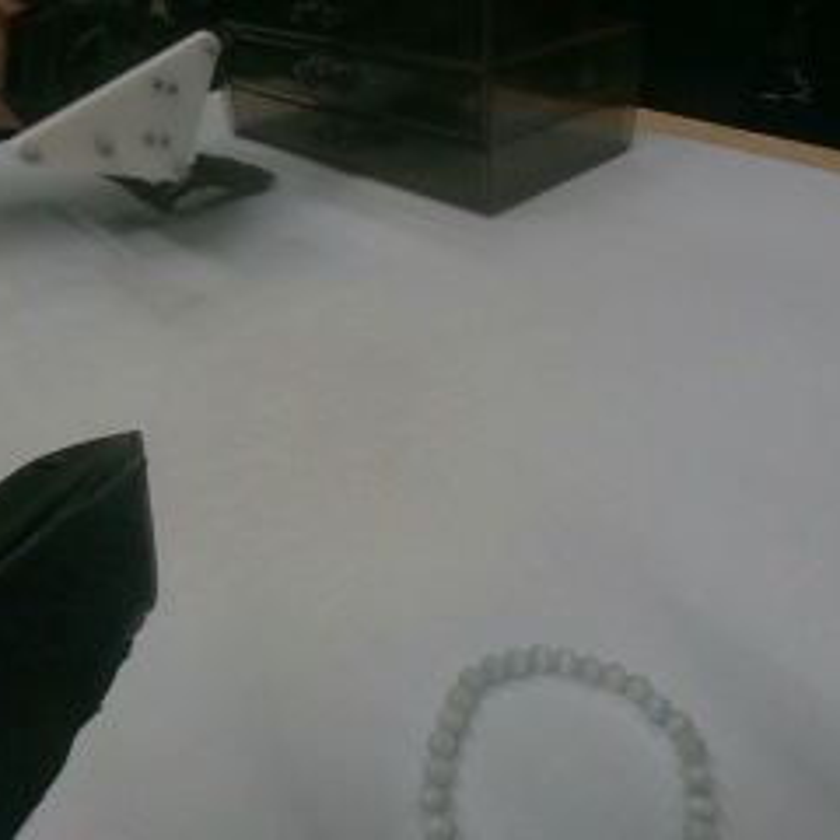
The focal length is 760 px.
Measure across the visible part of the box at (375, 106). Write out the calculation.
Physical size ≈ 25.2 cm
Edge pixels: (232, 106), (631, 106)
Size in pixels = 631 - 232 = 399 px
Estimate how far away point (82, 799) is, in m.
0.159
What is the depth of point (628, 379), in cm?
26.8
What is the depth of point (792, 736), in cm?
16.3
